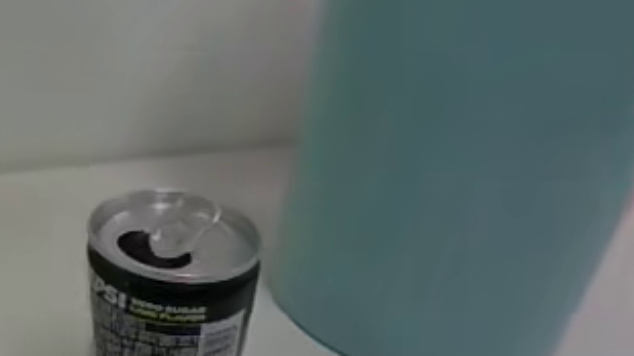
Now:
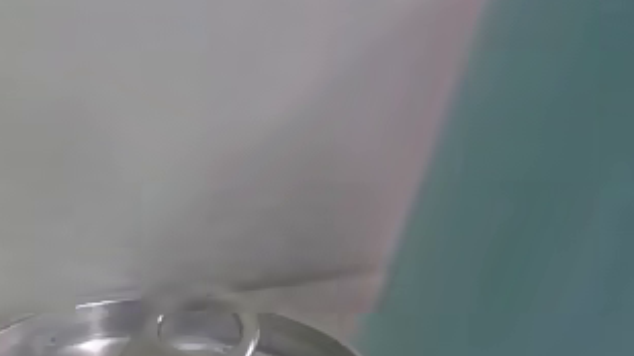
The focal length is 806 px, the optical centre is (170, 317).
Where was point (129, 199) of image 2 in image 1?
[129, 68]
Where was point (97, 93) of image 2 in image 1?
out of view
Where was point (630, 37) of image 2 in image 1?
out of view
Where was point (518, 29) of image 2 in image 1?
out of view
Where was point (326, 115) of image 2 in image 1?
out of view
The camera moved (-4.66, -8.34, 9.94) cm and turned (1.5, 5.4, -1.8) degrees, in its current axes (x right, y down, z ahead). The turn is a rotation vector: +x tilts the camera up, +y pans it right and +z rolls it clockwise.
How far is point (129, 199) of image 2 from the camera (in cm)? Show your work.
Match in image 1: (129, 68)
Lens distortion: small
Without the rotation = (129, 68) rotated by (-1.5, -5.4, 1.8) degrees = (60, 87)
Disparity in y = 87 - 199 = -112 px
Pixels from centre = 87 - 317 = -230 px
Depth = (focal length * move down - pixels from centre * move ahead) / disparity = (806 * (-8.34) - (-230) * 9.94) / (-112) = (-6722.04 - (-2286.2)) / (-112) = -4435.84 / (-112) = 39.6 cm
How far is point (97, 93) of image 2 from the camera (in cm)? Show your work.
Match in image 1: out of view, so can't triangulate
Depth ≈ 35.1 cm
